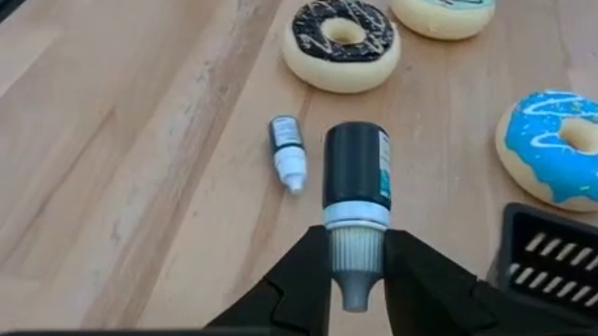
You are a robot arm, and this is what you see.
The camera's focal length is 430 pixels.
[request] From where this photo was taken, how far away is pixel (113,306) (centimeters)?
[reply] Approximately 20.0 cm.
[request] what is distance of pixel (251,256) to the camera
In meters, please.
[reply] Pixel (251,256) sits about 0.218 m away.
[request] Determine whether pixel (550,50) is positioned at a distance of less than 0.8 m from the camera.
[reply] Yes.
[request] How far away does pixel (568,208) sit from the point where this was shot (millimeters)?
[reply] Pixel (568,208) sits about 238 mm away.
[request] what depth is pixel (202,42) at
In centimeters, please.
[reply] About 31.3 cm.
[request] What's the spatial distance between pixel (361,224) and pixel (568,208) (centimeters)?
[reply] It comes to 19.4 cm.
